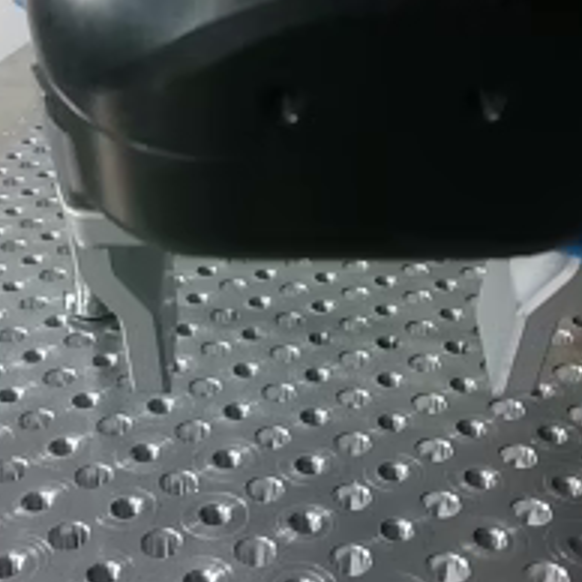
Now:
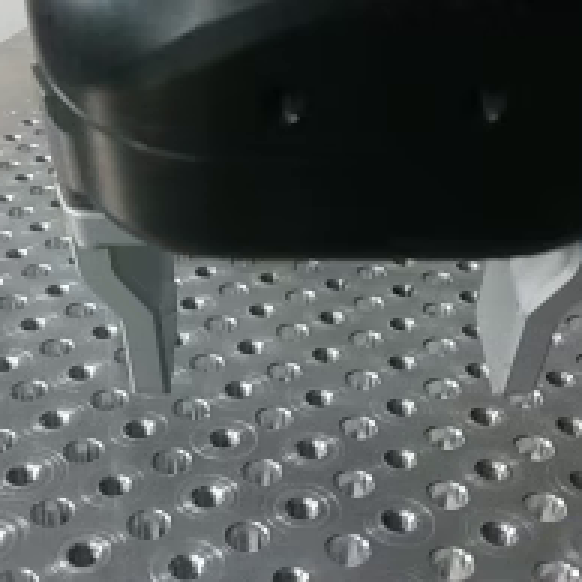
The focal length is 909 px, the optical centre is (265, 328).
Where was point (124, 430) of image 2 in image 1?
[130, 454]
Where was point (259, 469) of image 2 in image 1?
[262, 486]
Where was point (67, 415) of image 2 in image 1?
[75, 442]
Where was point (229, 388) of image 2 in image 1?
[228, 410]
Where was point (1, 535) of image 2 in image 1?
[22, 559]
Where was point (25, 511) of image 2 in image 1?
[43, 535]
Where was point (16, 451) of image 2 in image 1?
[28, 479]
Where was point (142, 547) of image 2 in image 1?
[156, 565]
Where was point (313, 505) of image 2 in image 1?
[315, 519]
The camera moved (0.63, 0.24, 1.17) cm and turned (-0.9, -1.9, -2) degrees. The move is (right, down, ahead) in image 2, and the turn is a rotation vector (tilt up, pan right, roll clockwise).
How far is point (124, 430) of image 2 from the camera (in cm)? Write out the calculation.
Match in image 1: (130, 454)
Lens distortion: small
With the camera's turn undone = (130, 454) rotated by (0.9, 1.9, 2) degrees = (157, 435)
Shift in x = 157 - 124 = 33 px
Pixels from centre = 157 - 265 = -108 px
Depth = (focal length * move right - pixels from centre * move ahead) / shift = (909 * 0.63 - (-108) * 1.17) / 33 = (572.67 - (-126.36)) / 33 = 699.03 / 33 = 21.2 cm
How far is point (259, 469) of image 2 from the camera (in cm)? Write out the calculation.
Match in image 1: (262, 486)
Lens distortion: small
With the camera's turn undone = (262, 486) rotated by (0.9, 1.9, 2) degrees = (287, 472)
Shift in x = 287 - 259 = 28 px
Pixels from centre = 287 - 265 = 22 px
Depth = (focal length * move right - pixels from centre * move ahead) / shift = (909 * 0.63 - 22 * 1.17) / 28 = (572.67 - 25.74) / 28 = 546.93 / 28 = 19.5 cm
